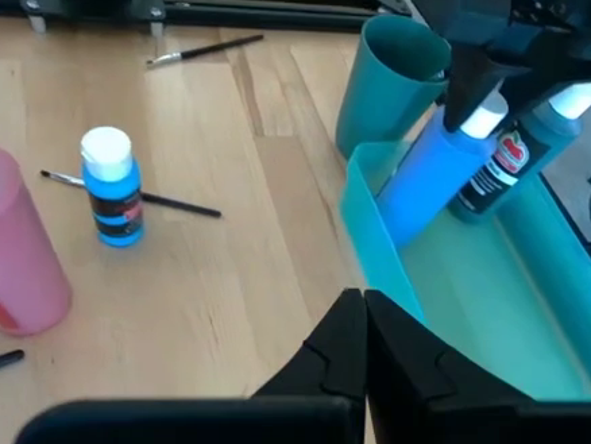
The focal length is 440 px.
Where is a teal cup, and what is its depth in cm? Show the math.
Pixel: (397, 82)
Opposite edges: (348, 79), (432, 102)
Apparent size = √((432 - 348)² + (102 - 79)²) = 87 px
True size ≈ 7.4 cm
Distance from the camera = focal length × true size / apparent size = 440 × 7.4 / 87 = 37.4 cm
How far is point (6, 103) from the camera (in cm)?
36.6
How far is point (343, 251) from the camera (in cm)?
38.7
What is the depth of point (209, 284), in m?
0.337
